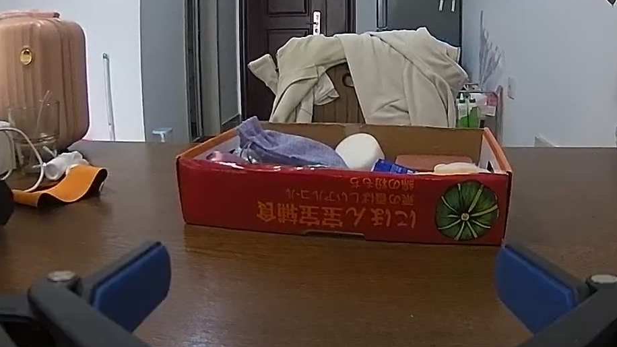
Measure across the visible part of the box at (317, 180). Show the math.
True span ~ 32.0 cm
Opposite edges: (177, 175), (510, 188)
Apparent span = sqrt((510 - 177)**2 + (188 - 175)**2) = 333 px
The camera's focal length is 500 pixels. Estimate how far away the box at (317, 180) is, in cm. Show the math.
Depth = focal length * true span / apparent span = 500 * 32.0 / 333 = 48.0 cm
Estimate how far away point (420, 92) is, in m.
1.315
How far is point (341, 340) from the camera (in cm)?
30.7
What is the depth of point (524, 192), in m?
0.600
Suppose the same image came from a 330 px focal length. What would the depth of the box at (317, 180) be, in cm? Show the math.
Depth = focal length * true span / apparent span = 330 * 32.0 / 333 = 31.7 cm
